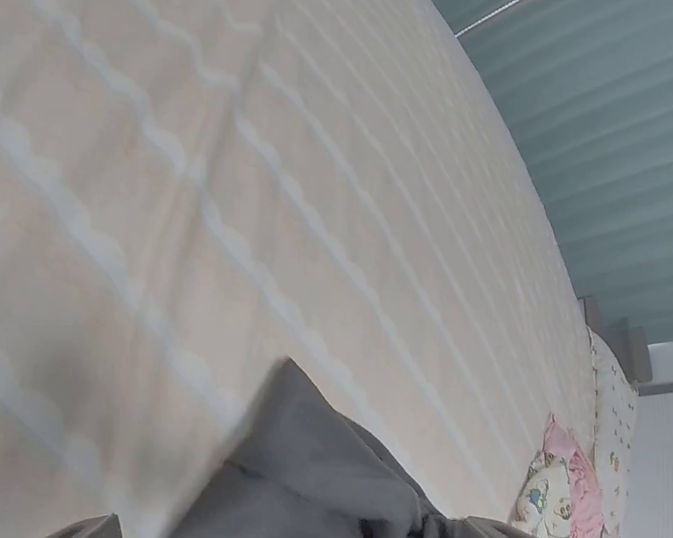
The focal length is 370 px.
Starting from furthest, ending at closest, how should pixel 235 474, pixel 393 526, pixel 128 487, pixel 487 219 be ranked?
pixel 487 219, pixel 393 526, pixel 235 474, pixel 128 487

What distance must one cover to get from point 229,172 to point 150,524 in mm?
207

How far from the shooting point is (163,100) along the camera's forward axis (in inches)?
8.36

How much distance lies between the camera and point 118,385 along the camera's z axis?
14.3 centimetres

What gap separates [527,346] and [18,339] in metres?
0.707

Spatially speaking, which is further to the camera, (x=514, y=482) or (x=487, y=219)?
(x=487, y=219)

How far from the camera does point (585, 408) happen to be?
1.026m

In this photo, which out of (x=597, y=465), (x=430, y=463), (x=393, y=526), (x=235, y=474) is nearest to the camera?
(x=235, y=474)

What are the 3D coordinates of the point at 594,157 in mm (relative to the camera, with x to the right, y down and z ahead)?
(1014, -474, 1335)

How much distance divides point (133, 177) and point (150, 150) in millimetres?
22

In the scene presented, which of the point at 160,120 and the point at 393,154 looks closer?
the point at 160,120

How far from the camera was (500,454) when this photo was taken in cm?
44.2

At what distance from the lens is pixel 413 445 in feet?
0.976

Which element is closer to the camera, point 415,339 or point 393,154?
point 415,339

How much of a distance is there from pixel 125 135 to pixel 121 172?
2.5cm

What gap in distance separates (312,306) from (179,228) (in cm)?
10.3

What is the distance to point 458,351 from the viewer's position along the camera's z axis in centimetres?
40.7

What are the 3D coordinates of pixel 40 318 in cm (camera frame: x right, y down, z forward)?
(-12.5, 1.6, 12.7)

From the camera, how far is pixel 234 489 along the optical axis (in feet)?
0.490

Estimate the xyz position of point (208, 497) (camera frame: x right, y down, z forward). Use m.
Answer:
(-0.059, 0.106, 0.145)

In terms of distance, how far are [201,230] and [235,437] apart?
4.63 inches

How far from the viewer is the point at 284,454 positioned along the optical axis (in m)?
0.169

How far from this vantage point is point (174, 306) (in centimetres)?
17.8
